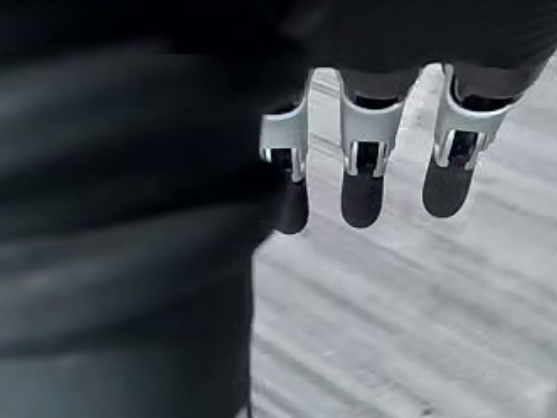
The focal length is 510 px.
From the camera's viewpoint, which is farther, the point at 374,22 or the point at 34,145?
the point at 374,22

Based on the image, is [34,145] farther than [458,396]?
No

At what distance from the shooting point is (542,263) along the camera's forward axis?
0.528 m

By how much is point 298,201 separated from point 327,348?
0.471m

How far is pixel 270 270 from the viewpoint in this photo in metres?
0.673

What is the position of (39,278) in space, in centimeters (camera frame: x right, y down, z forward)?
(-2.4, 0.7, 5.4)

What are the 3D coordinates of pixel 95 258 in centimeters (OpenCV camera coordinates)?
(-1.9, 0.5, 5.4)

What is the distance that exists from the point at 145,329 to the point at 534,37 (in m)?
0.079

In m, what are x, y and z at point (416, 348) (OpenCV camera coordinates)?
(0.159, 0.160, 0.561)

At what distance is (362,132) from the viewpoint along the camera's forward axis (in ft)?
0.505

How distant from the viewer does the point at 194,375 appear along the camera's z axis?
2.50 inches

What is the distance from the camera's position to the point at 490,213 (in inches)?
22.32

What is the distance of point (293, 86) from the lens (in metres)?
0.067

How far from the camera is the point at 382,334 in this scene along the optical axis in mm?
583

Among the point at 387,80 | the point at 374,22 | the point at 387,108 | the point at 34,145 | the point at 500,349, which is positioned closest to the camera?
the point at 34,145

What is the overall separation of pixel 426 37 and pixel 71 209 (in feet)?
0.203

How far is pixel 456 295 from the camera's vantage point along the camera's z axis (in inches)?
21.98

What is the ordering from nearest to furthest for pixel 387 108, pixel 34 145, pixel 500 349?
pixel 34 145 → pixel 387 108 → pixel 500 349

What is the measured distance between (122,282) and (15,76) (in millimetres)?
21

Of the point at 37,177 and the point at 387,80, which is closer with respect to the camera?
the point at 37,177

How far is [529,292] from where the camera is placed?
0.526 meters

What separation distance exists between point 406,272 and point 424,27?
1.757 ft
